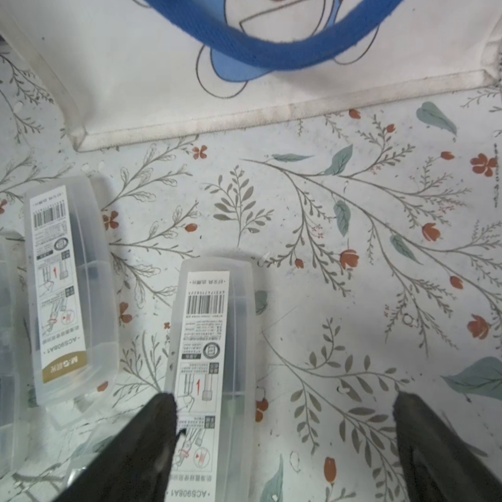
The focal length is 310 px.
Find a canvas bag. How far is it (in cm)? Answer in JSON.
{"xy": [108, 29], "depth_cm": 17.0}
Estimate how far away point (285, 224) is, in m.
0.204
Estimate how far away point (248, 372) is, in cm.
16.2
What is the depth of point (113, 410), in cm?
17.3
